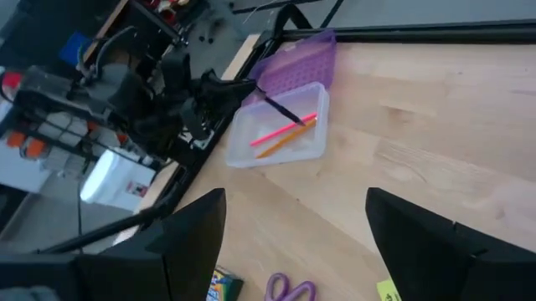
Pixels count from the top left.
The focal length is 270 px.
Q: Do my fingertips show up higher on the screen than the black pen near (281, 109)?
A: No
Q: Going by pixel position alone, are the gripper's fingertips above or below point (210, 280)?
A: Above
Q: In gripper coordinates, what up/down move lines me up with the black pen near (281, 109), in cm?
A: 4.2 cm down
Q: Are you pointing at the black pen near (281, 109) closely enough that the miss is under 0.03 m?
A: No
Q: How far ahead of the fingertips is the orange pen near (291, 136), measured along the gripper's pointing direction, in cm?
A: Approx. 37.1 cm
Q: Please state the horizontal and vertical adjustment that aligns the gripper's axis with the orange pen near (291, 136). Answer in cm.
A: 3.0 cm to the right, 9.0 cm down
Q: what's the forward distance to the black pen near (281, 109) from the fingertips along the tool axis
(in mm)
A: Approx. 380 mm
